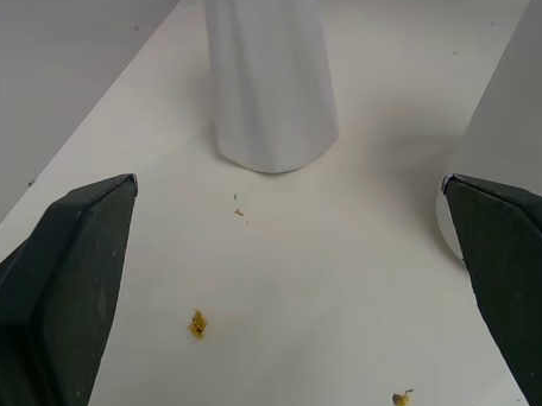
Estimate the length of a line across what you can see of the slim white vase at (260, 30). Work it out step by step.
Physical span ~ 5.7 cm
Edge pixels: (208, 37), (320, 24)
Span in the image = sqrt((320 - 208)**2 + (37 - 24)**2) = 113 px
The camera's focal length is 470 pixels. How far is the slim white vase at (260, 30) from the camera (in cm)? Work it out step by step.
Distance from the camera = focal length * physical span / span in the image = 470 * 5.7 / 113 = 23.7 cm
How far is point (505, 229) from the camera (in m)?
0.082
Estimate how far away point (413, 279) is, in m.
0.233
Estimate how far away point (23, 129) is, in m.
0.356
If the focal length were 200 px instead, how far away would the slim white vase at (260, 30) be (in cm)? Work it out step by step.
Distance from the camera = focal length * physical span / span in the image = 200 * 5.7 / 113 = 10.1 cm
